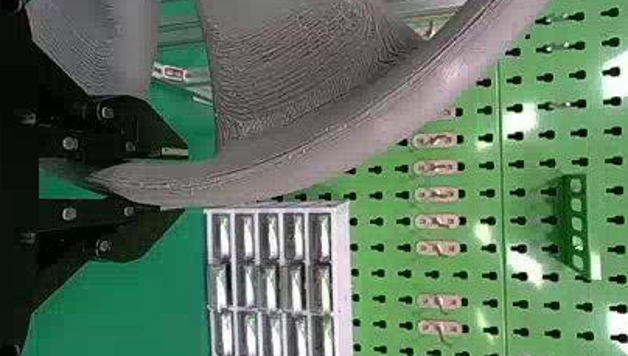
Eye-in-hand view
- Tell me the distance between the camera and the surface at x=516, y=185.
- 46.3 centimeters
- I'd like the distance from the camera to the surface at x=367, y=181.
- 51.3 centimeters
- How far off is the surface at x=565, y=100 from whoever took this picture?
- 44.6 centimeters
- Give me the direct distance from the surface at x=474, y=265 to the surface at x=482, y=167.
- 14.2 centimeters
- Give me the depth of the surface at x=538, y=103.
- 45.4 centimeters
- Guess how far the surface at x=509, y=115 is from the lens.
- 46.4 centimeters
